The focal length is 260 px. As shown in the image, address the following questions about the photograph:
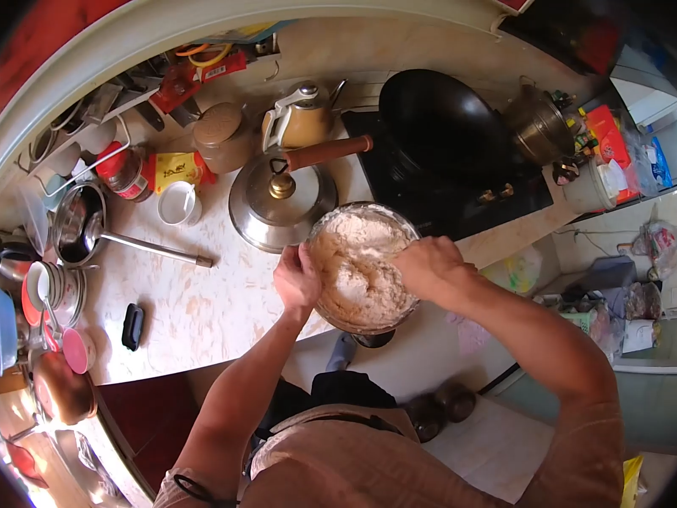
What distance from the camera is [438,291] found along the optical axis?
0.975 feet

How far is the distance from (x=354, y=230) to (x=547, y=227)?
2.164 feet

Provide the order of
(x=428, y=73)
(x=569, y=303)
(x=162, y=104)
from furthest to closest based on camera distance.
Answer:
(x=569, y=303)
(x=428, y=73)
(x=162, y=104)

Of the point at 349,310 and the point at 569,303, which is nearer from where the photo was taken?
the point at 349,310

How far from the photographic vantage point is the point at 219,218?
0.54 meters

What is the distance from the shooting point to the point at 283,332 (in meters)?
0.37

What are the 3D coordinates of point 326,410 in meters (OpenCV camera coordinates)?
(-0.022, 0.271, 0.392)

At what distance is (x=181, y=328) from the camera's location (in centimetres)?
48.9

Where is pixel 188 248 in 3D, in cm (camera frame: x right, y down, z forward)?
(-33.3, -1.2, 51.0)

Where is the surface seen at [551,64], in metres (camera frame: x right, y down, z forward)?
(0.796, -0.715, 0.519)

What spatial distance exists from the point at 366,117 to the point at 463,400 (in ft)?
4.10

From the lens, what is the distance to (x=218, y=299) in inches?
20.04

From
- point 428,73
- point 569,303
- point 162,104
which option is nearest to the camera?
point 162,104

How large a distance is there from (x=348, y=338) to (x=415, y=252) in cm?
95.1

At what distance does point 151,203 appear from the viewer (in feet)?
1.75

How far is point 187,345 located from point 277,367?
11.09 inches

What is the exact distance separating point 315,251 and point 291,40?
462 millimetres

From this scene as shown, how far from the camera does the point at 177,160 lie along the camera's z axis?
20.61 inches

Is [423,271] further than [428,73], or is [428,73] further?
[428,73]

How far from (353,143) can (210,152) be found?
11.93 inches

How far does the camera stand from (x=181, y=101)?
27.3 centimetres

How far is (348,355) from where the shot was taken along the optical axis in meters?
1.16
